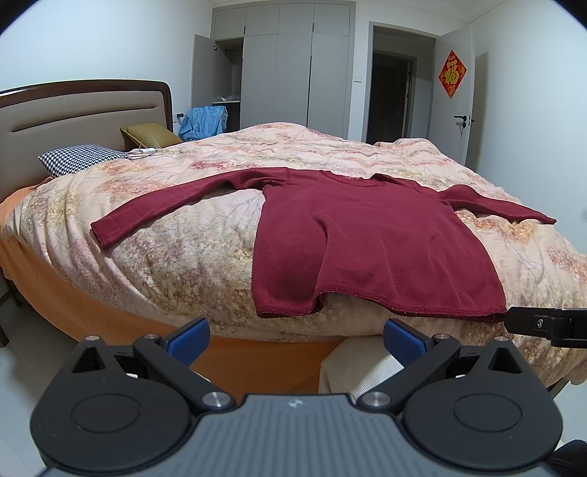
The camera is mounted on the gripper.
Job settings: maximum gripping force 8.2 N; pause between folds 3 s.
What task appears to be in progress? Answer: Folding a shirt.
Depth of the olive cushion at column 150, row 134 from the viewer? Answer: Roughly 5.3ft
How far from the camera would you say the checked pillow at column 77, row 158 is? Answer: Roughly 3.0ft
Find the real distance, not the image one, between the olive cushion at column 150, row 134 and the spot at column 145, row 151. Answer: Roughly 2.9ft
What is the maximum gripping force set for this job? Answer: The maximum gripping force is set at 8.2 N.
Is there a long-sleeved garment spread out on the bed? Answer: Yes, there is.
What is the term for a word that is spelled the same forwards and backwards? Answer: Such a word is called a palindrome.
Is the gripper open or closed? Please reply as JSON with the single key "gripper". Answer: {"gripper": "open"}
Which one's nearer, the spot at column 145, row 151 or the open wardrobe at column 279, row 66? Answer: The spot at column 145, row 151
